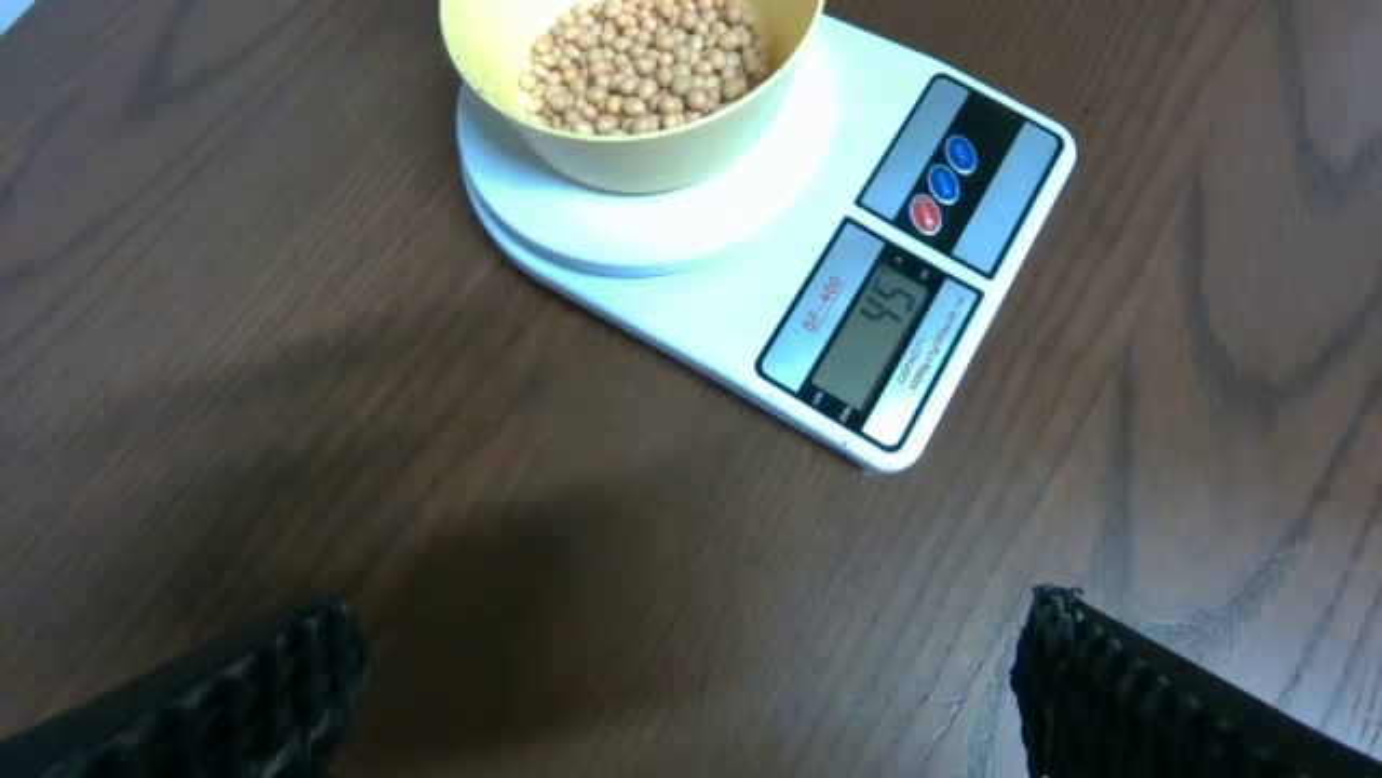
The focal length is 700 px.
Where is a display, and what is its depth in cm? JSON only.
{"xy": [890, 303], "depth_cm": 24.3}
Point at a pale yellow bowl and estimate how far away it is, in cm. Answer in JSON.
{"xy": [664, 161], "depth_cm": 21.4}
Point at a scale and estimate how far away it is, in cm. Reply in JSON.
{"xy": [813, 273], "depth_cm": 24.7}
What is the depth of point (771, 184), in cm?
24.4
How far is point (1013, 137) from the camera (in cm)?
26.0
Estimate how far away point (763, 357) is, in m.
0.240
